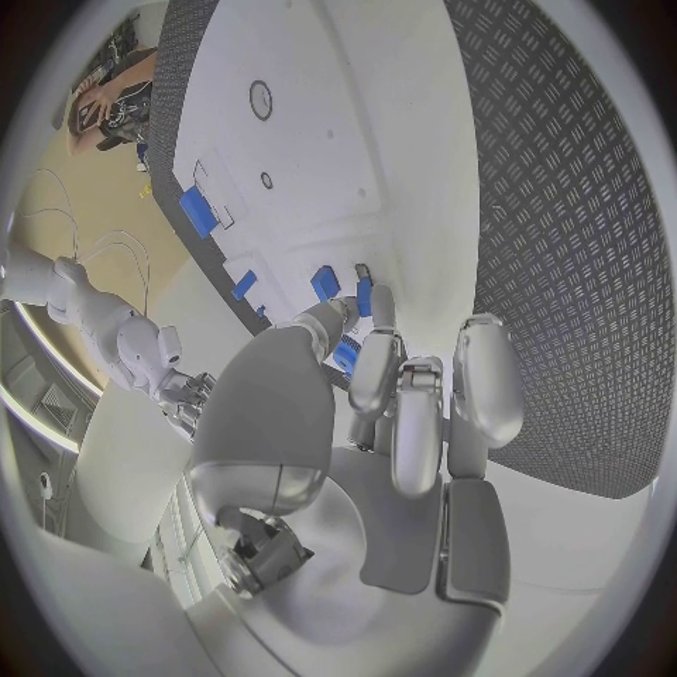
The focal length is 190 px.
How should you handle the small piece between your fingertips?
Hold it with a light, steady pinch so it doesn't slip or twist out of your fingertips.
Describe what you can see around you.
A silvery robotic hand reaches toward a pale work surface with several blue pieces on it, bordered by dark patterned material. Off to the left is a white robot arm with its own hand, and beyond it is a tan surface with some cluttered items at the far end.
The point at column 241, row 313 is how far from the camera, in cm? Number only.
56.7
I'd like the distance from the camera to the point at column 246, row 148. Use cm. Number only.
10.8
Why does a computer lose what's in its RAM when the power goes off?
Ordinary RAM needs constant power to hold its data, so the contents vanish when the electricity stops.
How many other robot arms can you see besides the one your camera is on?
Just one
